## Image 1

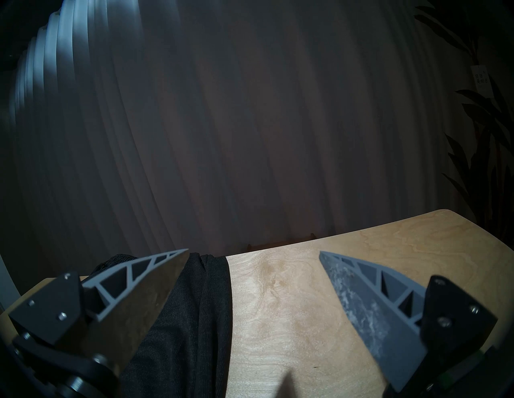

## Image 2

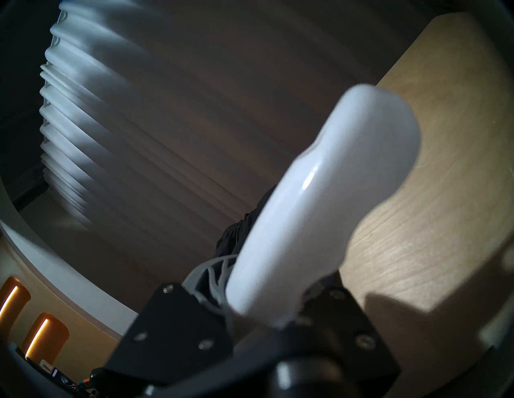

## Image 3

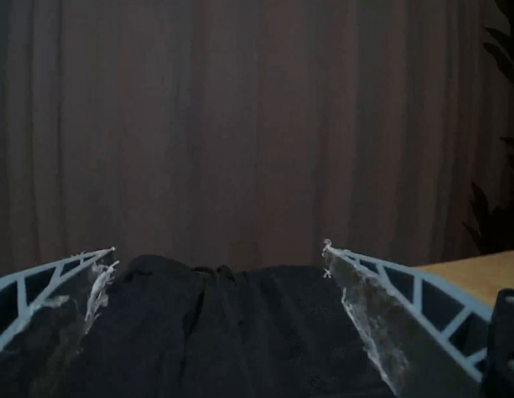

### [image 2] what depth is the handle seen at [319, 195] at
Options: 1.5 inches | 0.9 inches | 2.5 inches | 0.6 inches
2.5 inches

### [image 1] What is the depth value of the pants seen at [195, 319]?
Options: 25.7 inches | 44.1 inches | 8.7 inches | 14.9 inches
8.7 inches

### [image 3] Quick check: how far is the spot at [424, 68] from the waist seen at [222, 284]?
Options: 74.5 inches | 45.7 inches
45.7 inches

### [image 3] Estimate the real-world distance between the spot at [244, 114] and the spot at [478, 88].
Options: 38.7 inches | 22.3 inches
38.7 inches

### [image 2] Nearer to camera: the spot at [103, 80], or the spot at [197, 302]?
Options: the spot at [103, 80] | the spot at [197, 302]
the spot at [197, 302]

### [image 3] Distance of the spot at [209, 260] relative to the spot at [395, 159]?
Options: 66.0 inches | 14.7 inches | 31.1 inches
31.1 inches

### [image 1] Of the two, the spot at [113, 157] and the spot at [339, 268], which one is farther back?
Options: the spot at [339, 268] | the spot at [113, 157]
the spot at [113, 157]

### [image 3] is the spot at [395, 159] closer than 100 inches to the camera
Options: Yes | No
Yes

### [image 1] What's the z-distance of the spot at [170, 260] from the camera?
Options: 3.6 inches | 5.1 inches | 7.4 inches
3.6 inches

